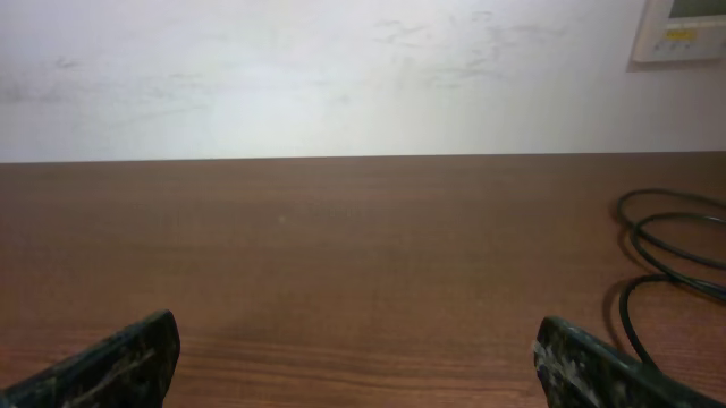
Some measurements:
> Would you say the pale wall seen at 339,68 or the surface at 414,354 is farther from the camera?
The pale wall seen at 339,68
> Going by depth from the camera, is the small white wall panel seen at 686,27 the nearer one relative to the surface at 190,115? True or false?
True
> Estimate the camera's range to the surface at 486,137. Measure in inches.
23.5 inches
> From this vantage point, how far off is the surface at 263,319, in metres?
0.326 metres
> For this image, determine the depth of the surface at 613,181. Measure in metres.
0.507 metres
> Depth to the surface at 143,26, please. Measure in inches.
21.9 inches
